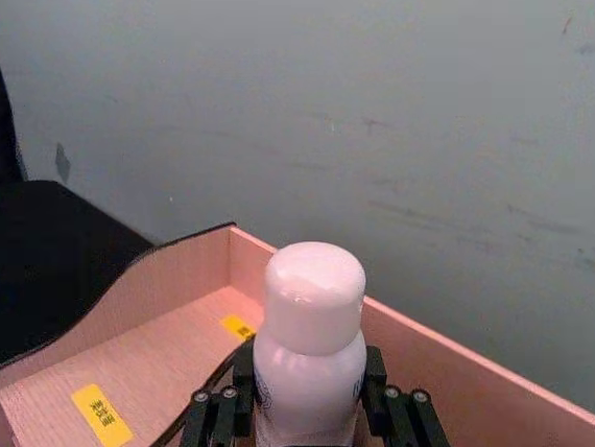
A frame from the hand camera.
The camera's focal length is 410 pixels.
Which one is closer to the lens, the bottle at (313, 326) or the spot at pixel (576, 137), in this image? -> bottle at (313, 326)
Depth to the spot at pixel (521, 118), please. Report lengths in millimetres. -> 240
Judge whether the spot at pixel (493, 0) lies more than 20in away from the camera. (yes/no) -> no
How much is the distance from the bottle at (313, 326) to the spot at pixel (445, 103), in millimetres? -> 200
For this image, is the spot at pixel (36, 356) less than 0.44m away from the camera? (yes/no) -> yes
